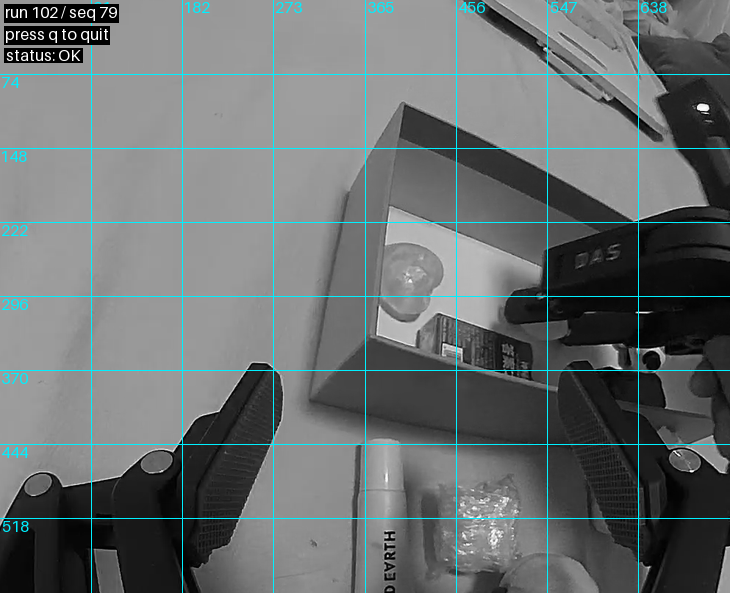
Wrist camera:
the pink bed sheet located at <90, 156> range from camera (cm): 18.9
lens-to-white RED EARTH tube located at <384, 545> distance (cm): 15.0
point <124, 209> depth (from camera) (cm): 18.5
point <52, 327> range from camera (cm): 14.8
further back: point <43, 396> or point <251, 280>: point <251, 280>
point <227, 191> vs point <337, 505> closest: point <337, 505>
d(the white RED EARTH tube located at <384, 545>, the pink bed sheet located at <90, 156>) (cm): 21.8
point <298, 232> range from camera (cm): 21.9
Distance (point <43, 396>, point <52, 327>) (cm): 2.8
